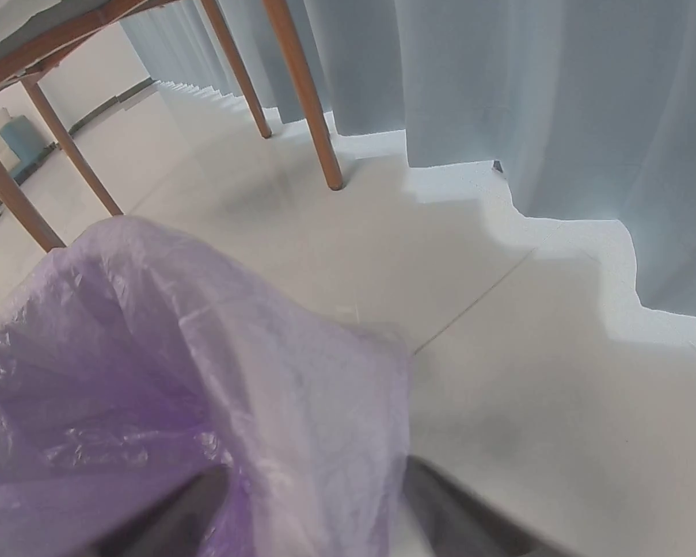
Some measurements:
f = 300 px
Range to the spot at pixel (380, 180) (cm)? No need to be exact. about 51 centimeters
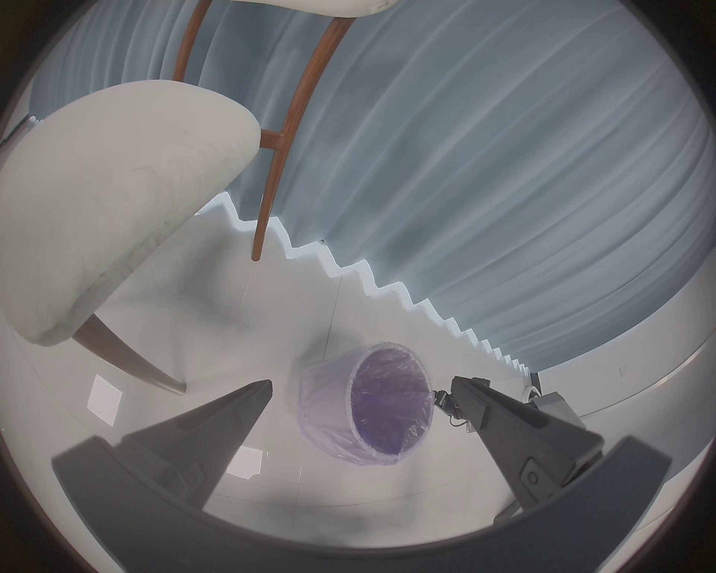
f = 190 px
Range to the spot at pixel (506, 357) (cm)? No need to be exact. about 122 centimeters
